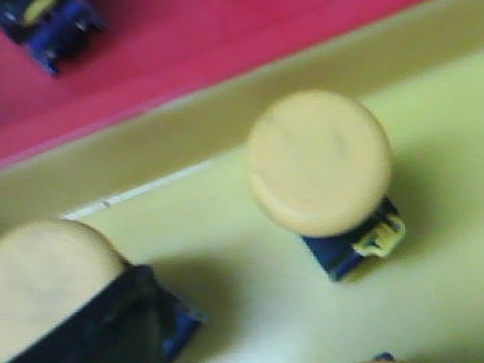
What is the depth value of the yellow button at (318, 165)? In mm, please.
166 millimeters.

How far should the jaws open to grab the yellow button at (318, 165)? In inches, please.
I'd say 1.4 inches.

